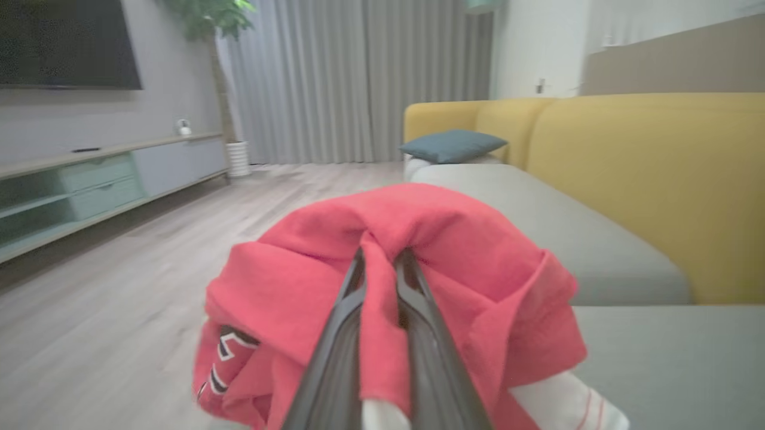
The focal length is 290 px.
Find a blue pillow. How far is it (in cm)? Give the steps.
Position in the image: (452, 147)
Edges: (412, 155), (497, 138)
Span in the image = √((497 − 412)² + (155 − 138)²) = 87 px
Physical span ≈ 51.5 cm
Distance from the camera = focal length × physical span ÷ span in the image = 290 × 51.5 ÷ 87 = 171.7 cm
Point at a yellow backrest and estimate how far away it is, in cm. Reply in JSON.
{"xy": [654, 156], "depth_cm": 71.1}
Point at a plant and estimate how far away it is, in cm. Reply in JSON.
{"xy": [208, 17], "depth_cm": 259.4}
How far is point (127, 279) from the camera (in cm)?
126.4
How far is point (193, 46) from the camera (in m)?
2.76
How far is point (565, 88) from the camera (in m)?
1.71
